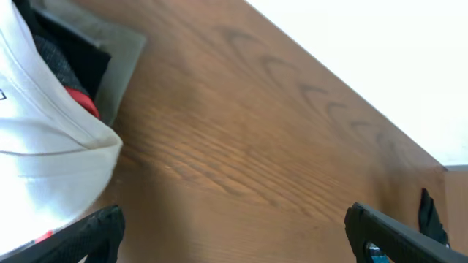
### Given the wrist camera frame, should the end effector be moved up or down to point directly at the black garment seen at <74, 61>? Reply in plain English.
The answer is up.

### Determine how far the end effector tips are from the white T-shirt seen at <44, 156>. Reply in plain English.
The gap is 15 centimetres.

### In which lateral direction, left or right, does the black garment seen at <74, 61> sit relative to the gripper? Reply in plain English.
Left!

